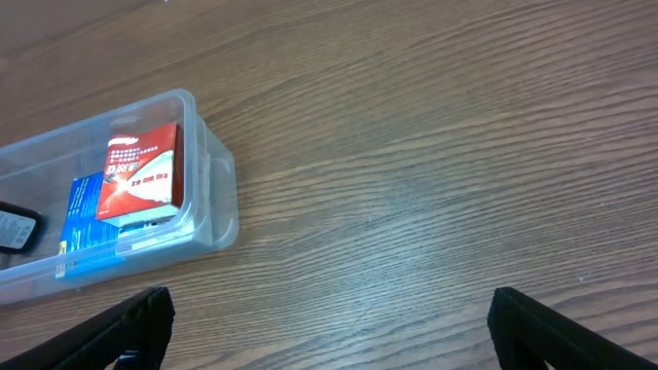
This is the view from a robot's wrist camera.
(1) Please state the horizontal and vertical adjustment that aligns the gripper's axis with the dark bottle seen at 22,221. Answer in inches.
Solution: Left: 13.7 in and down: 4.9 in
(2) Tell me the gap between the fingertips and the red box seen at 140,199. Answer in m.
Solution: 0.250 m
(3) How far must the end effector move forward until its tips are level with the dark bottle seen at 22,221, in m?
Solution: 0.250 m
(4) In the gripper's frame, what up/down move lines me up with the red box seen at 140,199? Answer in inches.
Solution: Down: 2.4 in
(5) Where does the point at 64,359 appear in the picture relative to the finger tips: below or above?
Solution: Below
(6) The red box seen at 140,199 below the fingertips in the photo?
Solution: No
